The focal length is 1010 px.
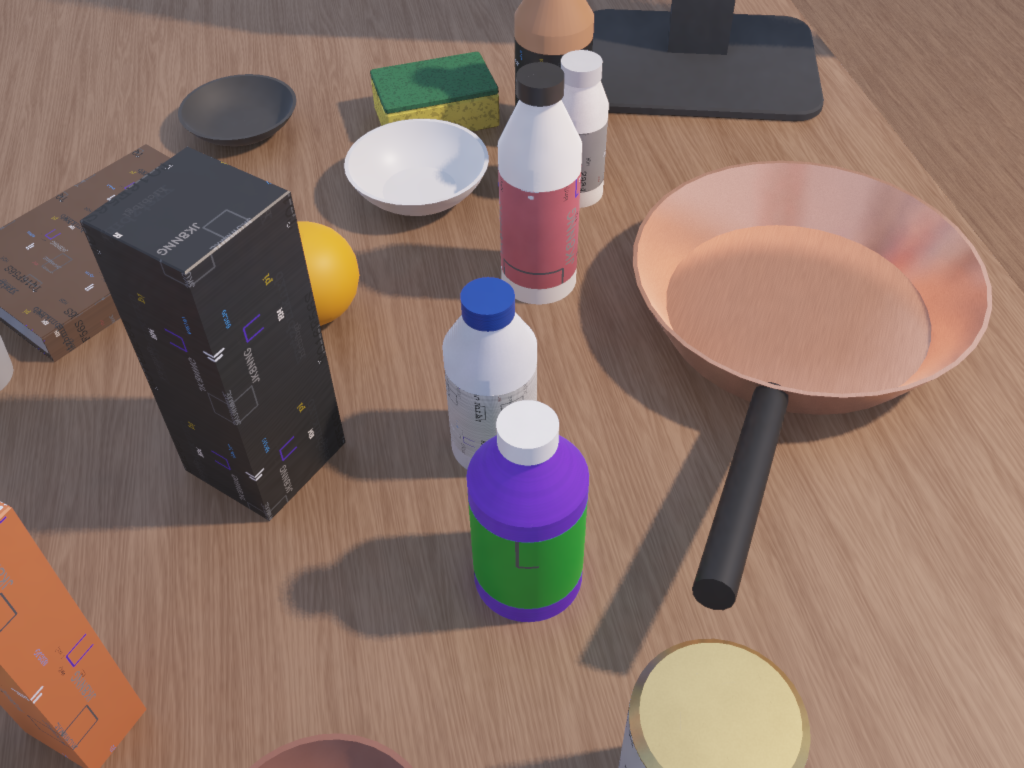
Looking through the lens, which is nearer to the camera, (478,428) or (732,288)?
(478,428)

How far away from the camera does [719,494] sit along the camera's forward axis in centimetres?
62.1

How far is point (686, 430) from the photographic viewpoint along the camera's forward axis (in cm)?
65.5

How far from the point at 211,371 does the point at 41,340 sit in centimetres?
25.1

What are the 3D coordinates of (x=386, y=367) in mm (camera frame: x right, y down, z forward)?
(-86, -11, 695)

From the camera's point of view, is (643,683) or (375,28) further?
(375,28)

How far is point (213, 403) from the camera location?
1.776 ft

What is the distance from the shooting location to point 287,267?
524 mm

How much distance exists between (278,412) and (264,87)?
1.457ft

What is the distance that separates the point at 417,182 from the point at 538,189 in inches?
7.77

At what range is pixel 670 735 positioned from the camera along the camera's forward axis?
0.41 meters

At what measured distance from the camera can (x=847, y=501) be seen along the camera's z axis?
2.020 feet

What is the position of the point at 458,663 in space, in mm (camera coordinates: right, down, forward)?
(-29, 152, 549)

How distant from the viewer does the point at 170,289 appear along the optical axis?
48.0 centimetres

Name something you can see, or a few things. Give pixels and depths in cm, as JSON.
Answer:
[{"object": "box", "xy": [223, 324], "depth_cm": 49.9}, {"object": "sponge", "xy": [438, 91], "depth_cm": 85.3}]

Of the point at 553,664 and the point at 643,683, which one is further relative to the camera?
the point at 553,664

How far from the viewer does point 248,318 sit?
1.685 ft

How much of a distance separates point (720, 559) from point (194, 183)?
32.4 cm
